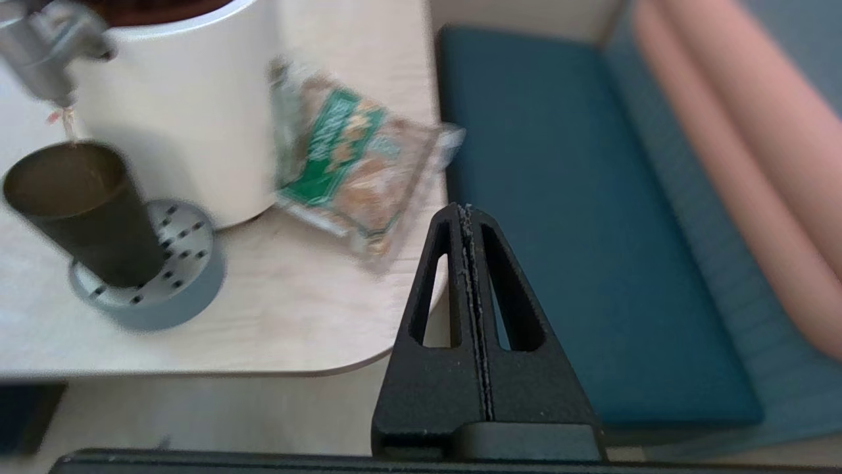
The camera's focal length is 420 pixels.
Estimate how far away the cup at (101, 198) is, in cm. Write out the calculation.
Actual span ≈ 7.0 cm
Edge pixels: (62, 247), (126, 169)
Apparent span = √((126 − 62)² + (247 − 169)²) = 101 px
Distance = focal length × actual span / apparent span = 420 × 7.0 / 101 = 29.1 cm
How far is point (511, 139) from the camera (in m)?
1.075
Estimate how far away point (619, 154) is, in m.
1.089
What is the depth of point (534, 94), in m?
1.189
